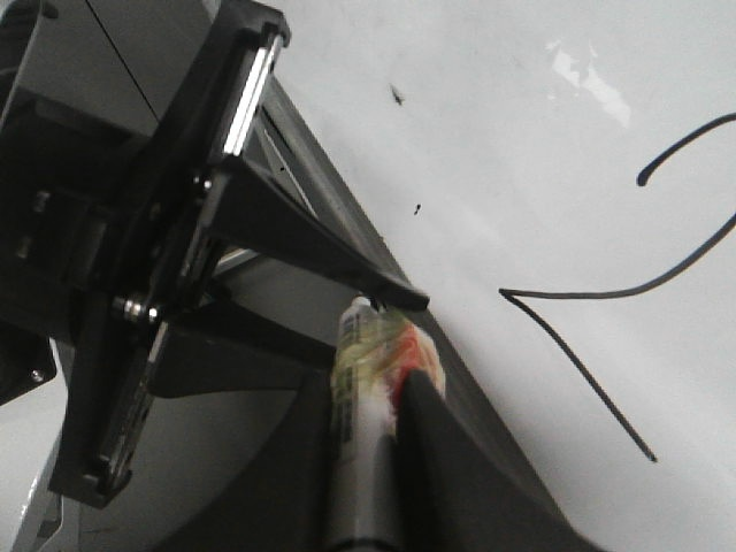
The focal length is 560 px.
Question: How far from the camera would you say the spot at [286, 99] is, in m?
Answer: Maybe 0.389 metres.

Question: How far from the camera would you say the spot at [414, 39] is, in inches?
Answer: It's 12.1 inches away.

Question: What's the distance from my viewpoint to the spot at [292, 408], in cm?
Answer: It's roughly 9.6 centimetres from the lens.

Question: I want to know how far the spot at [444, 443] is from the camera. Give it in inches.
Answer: I'd estimate 3.3 inches.

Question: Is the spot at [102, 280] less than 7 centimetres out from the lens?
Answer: No

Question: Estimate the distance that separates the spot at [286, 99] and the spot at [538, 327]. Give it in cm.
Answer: Straight line: 24.0 centimetres.

